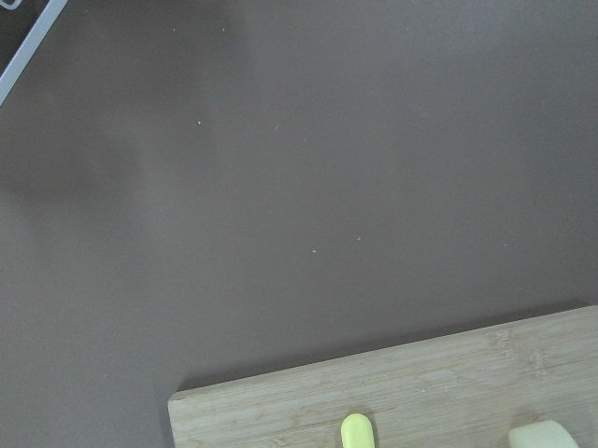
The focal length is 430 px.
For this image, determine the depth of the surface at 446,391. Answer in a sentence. The surface at 446,391 appears at a camera distance of 0.311 metres.
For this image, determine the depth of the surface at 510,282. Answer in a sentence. The surface at 510,282 appears at a camera distance of 0.331 metres.
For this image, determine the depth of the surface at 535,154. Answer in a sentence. The surface at 535,154 appears at a camera distance of 0.338 metres.
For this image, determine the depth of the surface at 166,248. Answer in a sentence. The surface at 166,248 appears at a camera distance of 0.329 metres.
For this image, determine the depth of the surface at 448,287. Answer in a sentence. The surface at 448,287 appears at a camera distance of 0.330 metres.
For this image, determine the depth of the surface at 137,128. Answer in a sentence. The surface at 137,128 appears at a camera distance of 0.335 metres.
